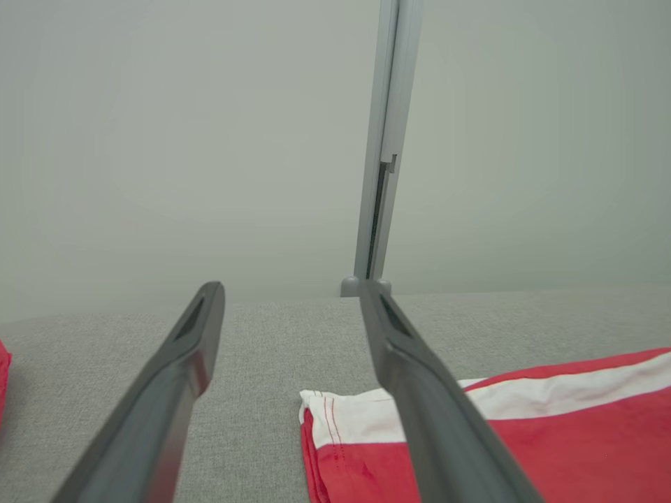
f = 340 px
Input: Give the 3D distance separating the spot at column 333, row 108 and the spot at column 446, row 276.
(A) 437 mm
(B) 658 mm
Output: A
Input: Give the 3D distance separating the spot at column 401, row 35 and the spot at column 518, row 296.
(A) 460 mm
(B) 317 mm
Output: A
Input: Give the 3D distance separating the spot at column 54, row 154 and the spot at column 16, row 351.
(A) 1142 mm
(B) 1900 mm
(C) 413 mm
(D) 687 mm
Output: C
